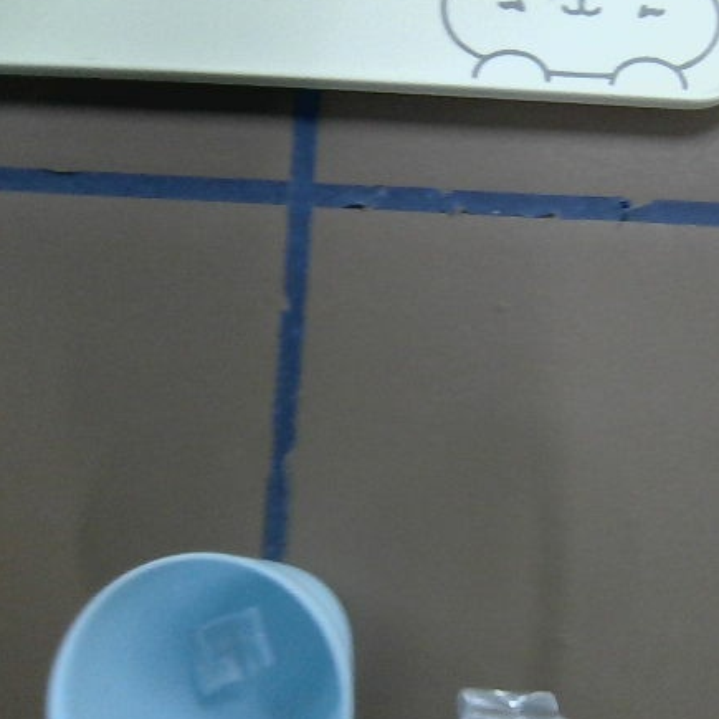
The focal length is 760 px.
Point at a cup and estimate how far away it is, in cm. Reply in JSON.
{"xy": [199, 690], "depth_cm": 25.9}
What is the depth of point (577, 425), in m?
0.287
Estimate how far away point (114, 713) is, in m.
0.216
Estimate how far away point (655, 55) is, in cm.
30.6
